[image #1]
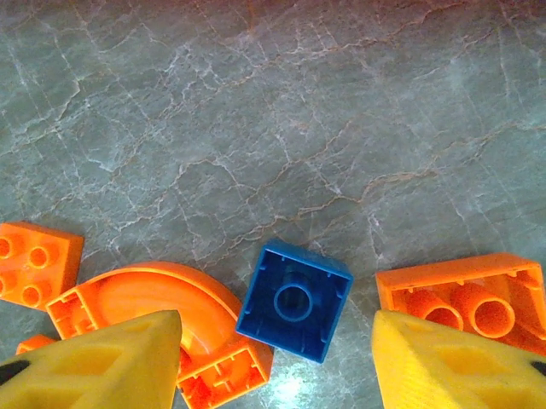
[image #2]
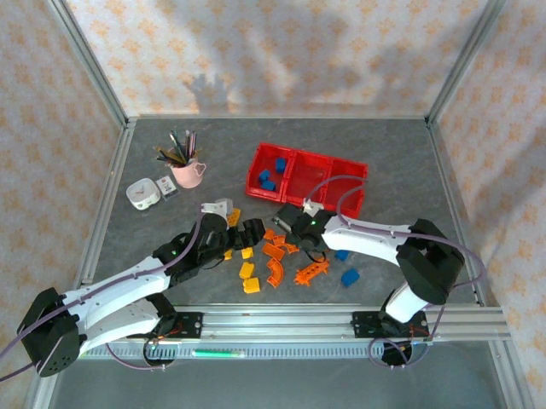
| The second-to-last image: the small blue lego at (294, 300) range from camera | 11.6 centimeters. |
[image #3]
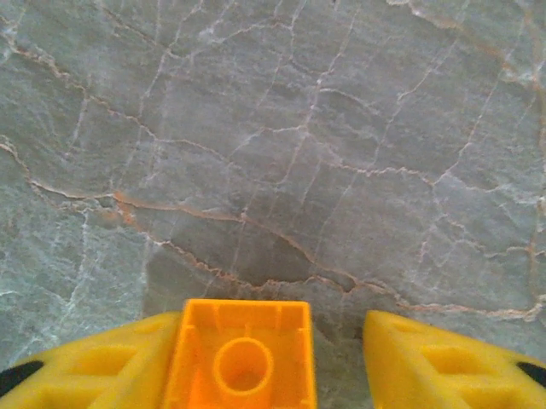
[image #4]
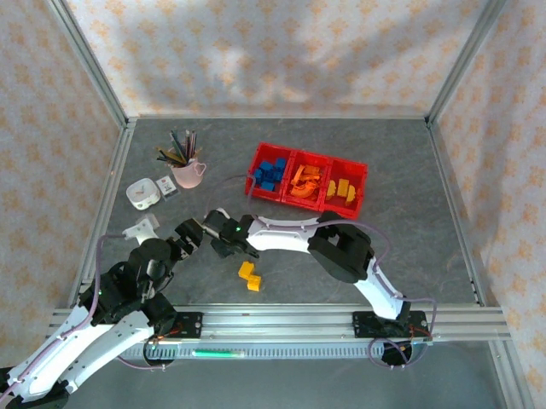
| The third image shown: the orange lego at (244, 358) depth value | 8.0 centimeters. |
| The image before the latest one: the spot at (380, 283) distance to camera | 9.5 centimeters. |
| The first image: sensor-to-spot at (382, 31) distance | 12.7 centimeters. |
